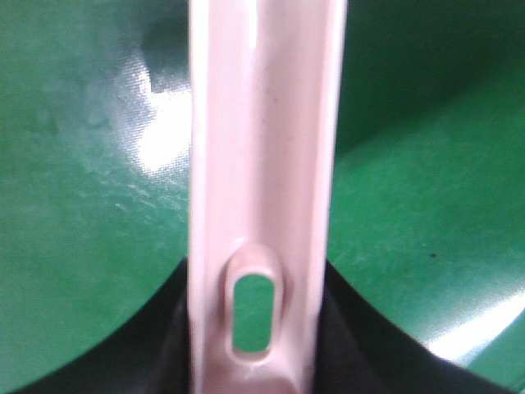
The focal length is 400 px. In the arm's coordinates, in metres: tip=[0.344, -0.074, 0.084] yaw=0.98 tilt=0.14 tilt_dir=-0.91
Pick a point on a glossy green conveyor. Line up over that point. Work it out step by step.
Glossy green conveyor: at (427, 226)
Where the gripper would land: (257, 175)
Offset right in the image: about 0.079 m
Offset up in the image: about -0.022 m
Image right, in the arm's axes = (cos(yaw), sin(yaw)) = (cos(0.98), sin(0.98)) = (0.557, 0.830)
Image up, in the arm's axes = (-sin(yaw), cos(yaw)) = (-0.830, 0.557)
Move = offset right * image right + offset up * image up = 0.079 * (0.557, 0.830) + (-0.022) * (-0.830, 0.557) = (0.062, 0.053) m
Goal = tip + move = (0.344, -0.074) + (0.062, 0.053) = (0.406, -0.021) m
Distance to move = sqrt(0.062^2 + 0.053^2) = 0.082 m
Lined up before moving (within 0.02 m)? 0.082 >= 0.02, so no
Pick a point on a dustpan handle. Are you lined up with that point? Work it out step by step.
Dustpan handle: at (265, 57)
Where the gripper would land: (257, 175)
Offset right in the image: about 0.001 m
Offset up in the image: about 0.062 m
Image right, in the arm's axes = (cos(yaw), sin(yaw)) = (cos(0.98), sin(0.98)) = (0.557, 0.830)
Image up, in the arm's axes = (-sin(yaw), cos(yaw)) = (-0.830, 0.557)
Move = offset right * image right + offset up * image up = 0.001 * (0.557, 0.830) + 0.062 * (-0.830, 0.557) = (-0.051, 0.035) m
Goal = tip + move = (0.344, -0.074) + (-0.051, 0.035) = (0.293, -0.039) m
Distance to move = sqrt((-0.051)^2 + 0.035^2) = 0.062 m
Lined up (within 0.02 m)? 0.062 >= 0.02, so no
